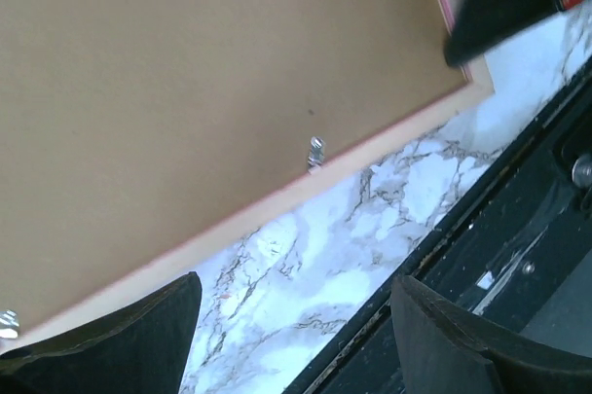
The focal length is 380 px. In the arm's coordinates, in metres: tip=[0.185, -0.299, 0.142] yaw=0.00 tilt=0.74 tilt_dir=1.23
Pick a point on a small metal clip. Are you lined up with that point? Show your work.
Small metal clip: pixel (316, 151)
Spot straight below the gripper: (252, 232)
Offset right in the picture ≈ 0.041 m
Offset up in the picture ≈ 0.056 m
Picture right, in the arm's axes = (cos(yaw), sin(yaw)) = (cos(0.00), sin(0.00)) = (1.000, 0.000)
Picture up, in the arm's axes = (-sin(yaw), cos(yaw)) = (0.000, 1.000)
Move = offset right * picture right + offset up * picture up = 0.041 * (1.000, 0.000) + 0.056 * (0.000, 1.000) = (0.041, 0.056) m
Goal = tip + move = (0.185, -0.299) + (0.041, 0.056) = (0.226, -0.243) m
Distance to move = sqrt(0.041^2 + 0.056^2) = 0.069 m
Lined up (within 0.02 m)? 0.069 >= 0.02, so no
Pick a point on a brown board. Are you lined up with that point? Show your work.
Brown board: pixel (161, 119)
Spot straight below the gripper: (252, 232)
Offset right in the picture ≈ -0.056 m
Offset up in the picture ≈ 0.075 m
Picture right, in the arm's axes = (cos(yaw), sin(yaw)) = (cos(0.00), sin(0.00)) = (1.000, 0.000)
Picture up, in the arm's axes = (-sin(yaw), cos(yaw)) = (0.000, 1.000)
Move = offset right * picture right + offset up * picture up = -0.056 * (1.000, 0.000) + 0.075 * (0.000, 1.000) = (-0.056, 0.075) m
Goal = tip + move = (0.185, -0.299) + (-0.056, 0.075) = (0.129, -0.224) m
Distance to move = sqrt((-0.056)^2 + 0.075^2) = 0.094 m
Lined up (within 0.02 m)? 0.094 >= 0.02, so no
